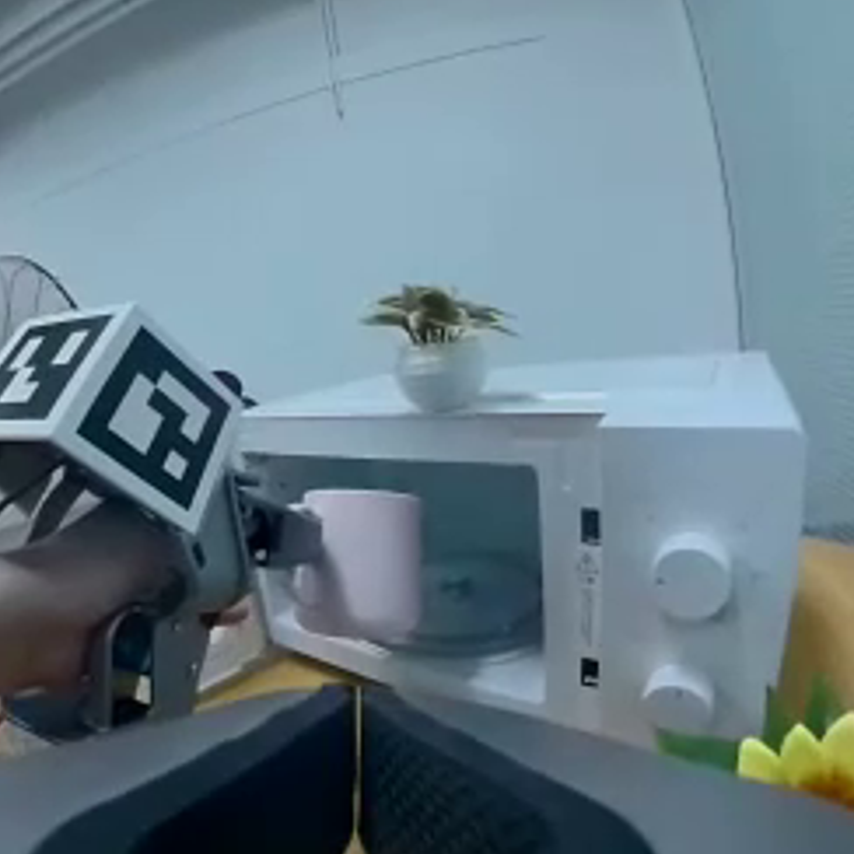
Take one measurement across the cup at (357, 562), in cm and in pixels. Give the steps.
Actual size ≈ 8.5 cm
Edges: (357, 491), (357, 635)
Apparent size = 635 − 491 = 144 px
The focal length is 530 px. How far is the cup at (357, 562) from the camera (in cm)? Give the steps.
Depth = focal length × actual size ÷ apparent size = 530 × 8.5 ÷ 144 = 31.3 cm
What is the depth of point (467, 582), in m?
0.527
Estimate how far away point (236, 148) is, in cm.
220.9
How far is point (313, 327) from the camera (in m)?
2.211
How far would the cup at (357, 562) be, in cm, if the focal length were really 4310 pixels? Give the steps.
Depth = focal length × actual size ÷ apparent size = 4310 × 8.5 ÷ 144 = 254.4 cm
